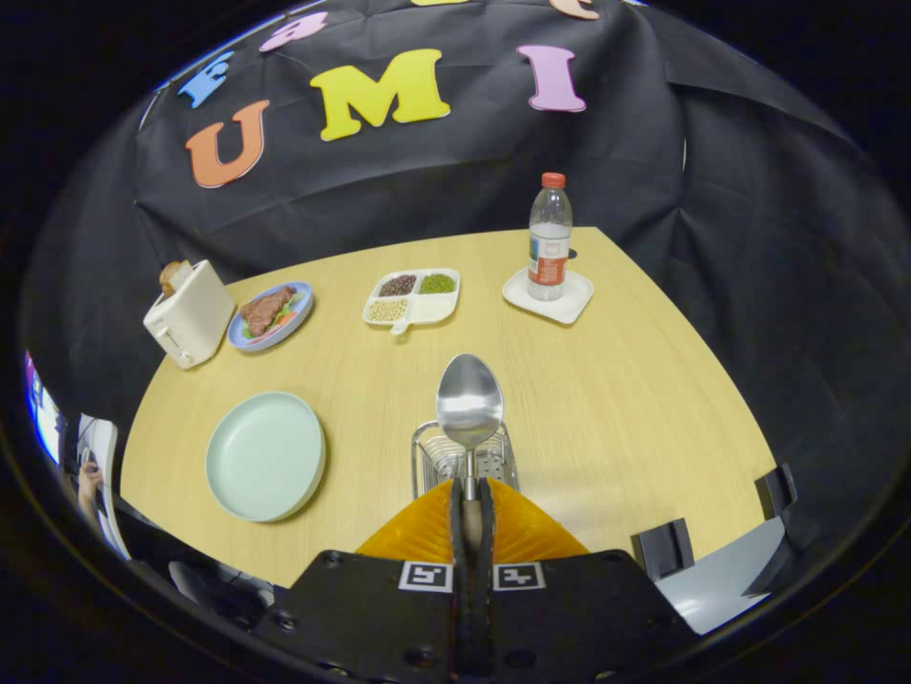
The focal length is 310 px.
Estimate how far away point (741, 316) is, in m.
0.617
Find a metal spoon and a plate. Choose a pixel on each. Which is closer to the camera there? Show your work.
Metal spoon: pixel (461, 421), depth ≈ 15.4 cm
Plate: pixel (268, 438), depth ≈ 31.9 cm
Comparison: 15.4 < 31.9
Closer to the camera: metal spoon
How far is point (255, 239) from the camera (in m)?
0.695
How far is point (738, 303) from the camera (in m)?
0.616
